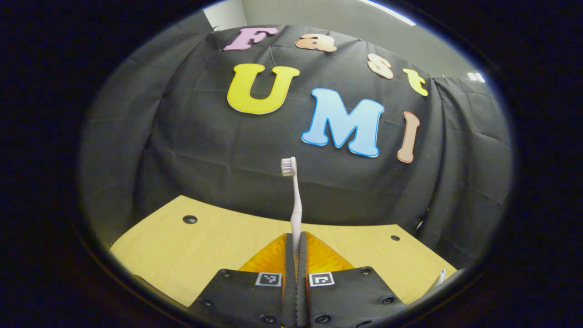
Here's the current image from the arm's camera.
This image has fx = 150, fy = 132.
**Compute the depth difference, pixel (x=315, y=186) minus pixel (x=350, y=249). Answer in inches.**
8.0

**Depth-wise, which is further back, pixel (x=289, y=125) or pixel (x=266, y=269)?**
pixel (x=289, y=125)

**How far would I have to move to get from pixel (x=381, y=218) to pixel (x=315, y=186) in a straight line, in inches?**
19.0

**At what distance from the camera does pixel (x=347, y=129) appear, in inches?**
23.9

**Of pixel (x=263, y=91) and pixel (x=381, y=218), is the latter farther from the camera?**
yes

